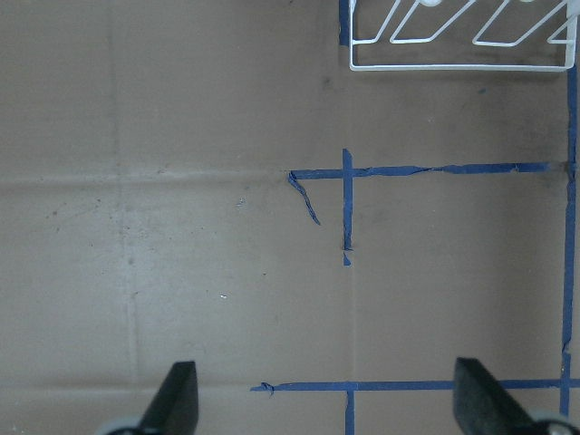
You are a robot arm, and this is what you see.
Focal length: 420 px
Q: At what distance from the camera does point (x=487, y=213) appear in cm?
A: 45.4 cm.
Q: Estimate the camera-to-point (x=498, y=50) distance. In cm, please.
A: 43.9 cm.
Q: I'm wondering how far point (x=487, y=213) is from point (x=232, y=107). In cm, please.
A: 29.7 cm.
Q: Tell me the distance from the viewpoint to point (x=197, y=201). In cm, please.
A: 46.5 cm.
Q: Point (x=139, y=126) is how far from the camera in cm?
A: 46.1 cm.
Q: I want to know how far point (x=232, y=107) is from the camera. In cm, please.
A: 45.6 cm.
